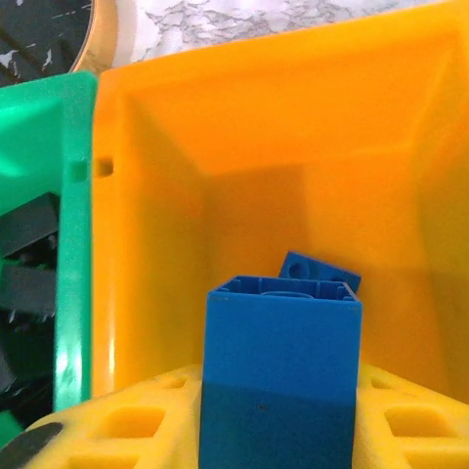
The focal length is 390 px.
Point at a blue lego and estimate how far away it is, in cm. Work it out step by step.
Pixel: (281, 361)
Opposite edges: (203, 366), (357, 372)
Size in the image = √((357 - 203)² + (372 - 366)²) = 154 px
Physical size ≈ 3.0 cm
Depth = focal length · physical size / size in the image = 390 · 3.0 / 154 = 7.6 cm
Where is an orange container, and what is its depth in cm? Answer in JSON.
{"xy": [254, 127], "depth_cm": 14.6}
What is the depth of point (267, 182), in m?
0.184
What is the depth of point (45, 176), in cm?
17.2
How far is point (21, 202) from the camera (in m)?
0.196
